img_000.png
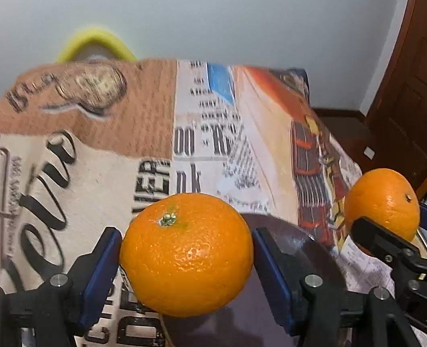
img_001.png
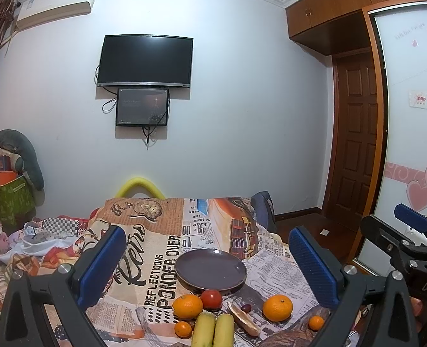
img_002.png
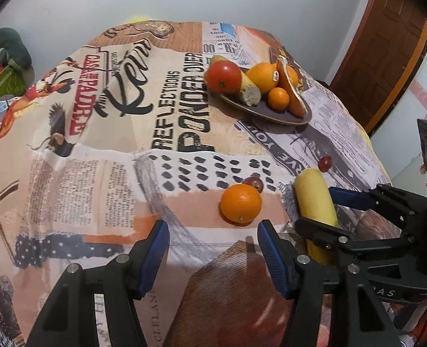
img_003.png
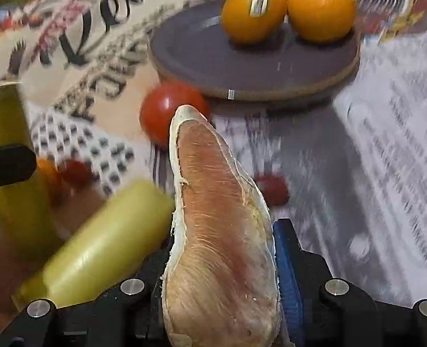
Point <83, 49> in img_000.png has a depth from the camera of 91.2 cm.
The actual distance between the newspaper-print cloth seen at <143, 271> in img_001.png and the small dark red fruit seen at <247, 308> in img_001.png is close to 28.2 cm.
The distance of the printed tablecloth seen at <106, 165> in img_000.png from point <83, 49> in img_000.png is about 94.3 cm.
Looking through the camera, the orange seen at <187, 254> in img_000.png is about 9.1 cm away.
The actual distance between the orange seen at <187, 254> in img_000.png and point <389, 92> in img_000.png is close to 219.7 cm.
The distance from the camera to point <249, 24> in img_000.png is 112.5 cm.
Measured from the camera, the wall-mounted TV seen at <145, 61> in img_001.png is 123.5 cm away.
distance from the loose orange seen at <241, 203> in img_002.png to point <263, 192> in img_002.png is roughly 4.9 cm
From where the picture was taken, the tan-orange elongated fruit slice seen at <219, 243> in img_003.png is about 9.0 cm away.
